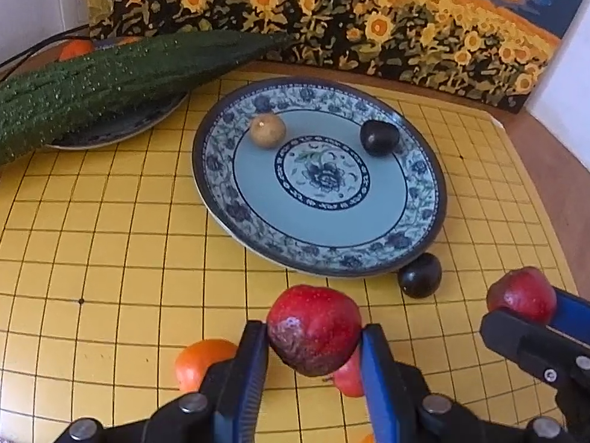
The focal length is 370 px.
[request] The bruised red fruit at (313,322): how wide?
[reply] About 2.9 cm
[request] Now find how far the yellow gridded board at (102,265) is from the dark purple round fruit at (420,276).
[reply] About 18.5 cm
